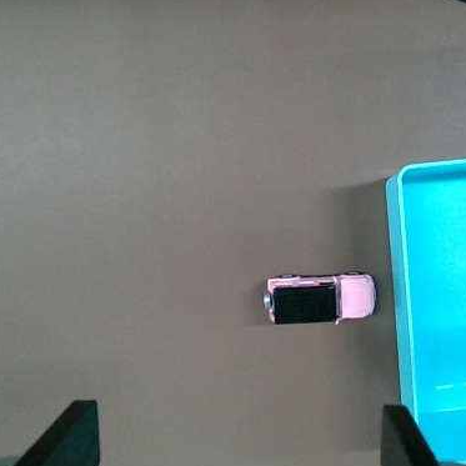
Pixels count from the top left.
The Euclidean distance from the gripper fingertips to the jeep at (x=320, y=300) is 38.8 cm.
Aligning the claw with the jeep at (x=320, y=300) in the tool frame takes 6.4 cm right and 5.6 cm down.
